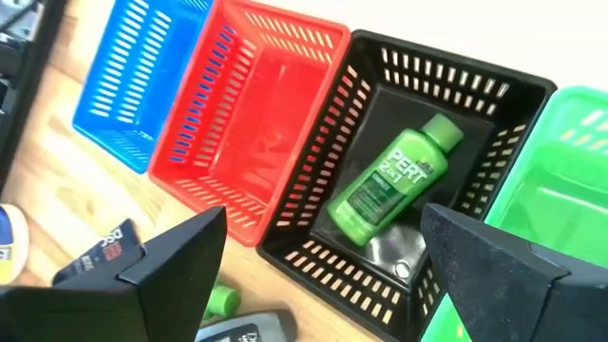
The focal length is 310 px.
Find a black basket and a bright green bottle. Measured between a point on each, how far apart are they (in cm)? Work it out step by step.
Black basket: pixel (518, 99), depth ≈ 16.2 cm
Bright green bottle: pixel (398, 179), depth ≈ 19.4 cm
Gap in the image plane ≈ 6.9 cm
Depth gap = 19.4 - 16.2 = 3.2 cm
Distance = √(gap in the image plane² + depth gap²) = √(6.9² + 3.2²) = 7.6 cm
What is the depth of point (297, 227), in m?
0.23
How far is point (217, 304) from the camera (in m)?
0.25
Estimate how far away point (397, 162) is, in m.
0.20
